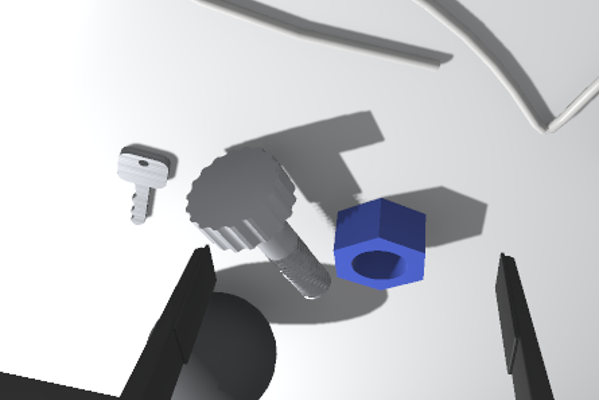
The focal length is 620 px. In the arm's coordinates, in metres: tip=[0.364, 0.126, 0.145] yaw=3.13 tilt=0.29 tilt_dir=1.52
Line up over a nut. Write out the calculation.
Nut: pixel (380, 233)
Going straight down, the gripper lands at: (374, 40)
Gap right in the image ~ 0.002 m
Gap up in the image ~ -0.082 m
Image right, in the arm's axes = (cos(yaw), sin(yaw)) = (cos(3.13), sin(3.13)) = (-1.000, 0.012)
Image up, in the arm's axes = (-sin(yaw), cos(yaw)) = (-0.012, -1.000)
Move = gap right * image right + gap up * image up = 0.002 * (-1.000, 0.012) + (-0.082) * (-0.012, -1.000) = (-0.001, 0.082) m
Goal = tip + move = (0.364, 0.126) + (-0.001, 0.082) = (0.363, 0.208) m
Distance to move = sqrt((-0.001)**2 + 0.082**2) = 0.082 m
Lined up to begin with (within 0.02 m)? 0.082 >= 0.02, so no
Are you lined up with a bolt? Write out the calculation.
Bolt: pixel (252, 213)
Going straight down, the gripper lands at: (374, 40)
Gap right in the image ~ -0.042 m
Gap up in the image ~ -0.049 m
Image right, in the arm's axes = (cos(yaw), sin(yaw)) = (cos(3.13), sin(3.13)) = (-1.000, 0.012)
Image up, in the arm's axes = (-sin(yaw), cos(yaw)) = (-0.012, -1.000)
Move = gap right * image right + gap up * image up = -0.042 * (-1.000, 0.012) + (-0.049) * (-0.012, -1.000) = (0.043, 0.048) m
Goal = tip + move = (0.364, 0.126) + (0.043, 0.048) = (0.407, 0.174) m
Distance to move = sqrt(0.043**2 + 0.048**2) = 0.064 m
Lined up (within 0.02 m)? 0.064 >= 0.02, so no
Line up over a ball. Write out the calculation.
Ball: pixel (225, 362)
Going straight down, the gripper lands at: (374, 40)
Gap right in the image ~ -0.071 m
Gap up in the image ~ -0.155 m
Image right, in the arm's axes = (cos(yaw), sin(yaw)) = (cos(3.13), sin(3.13)) = (-1.000, 0.012)
Image up, in the arm's axes = (-sin(yaw), cos(yaw)) = (-0.012, -1.000)
Move = gap right * image right + gap up * image up = -0.071 * (-1.000, 0.012) + (-0.155) * (-0.012, -1.000) = (0.073, 0.154) m
Goal = tip + move = (0.364, 0.126) + (0.073, 0.154) = (0.437, 0.280) m
Distance to move = sqrt(0.073**2 + 0.154**2) = 0.170 m
Lined up to begin with (within 0.02 m)? 0.170 >= 0.02, so no
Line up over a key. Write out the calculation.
Key: pixel (143, 177)
Going straight down, the gripper lands at: (374, 40)
Gap right in the image ~ -0.095 m
Gap up in the image ~ -0.069 m
Image right, in the arm's axes = (cos(yaw), sin(yaw)) = (cos(3.13), sin(3.13)) = (-1.000, 0.012)
Image up, in the arm's axes = (-sin(yaw), cos(yaw)) = (-0.012, -1.000)
Move = gap right * image right + gap up * image up = -0.095 * (-1.000, 0.012) + (-0.069) * (-0.012, -1.000) = (0.096, 0.068) m
Goal = tip + move = (0.364, 0.126) + (0.096, 0.068) = (0.460, 0.194) m
Distance to move = sqrt(0.096**2 + 0.068**2) = 0.118 m
Lined up to begin with (within 0.02 m)? 0.118 >= 0.02, so no
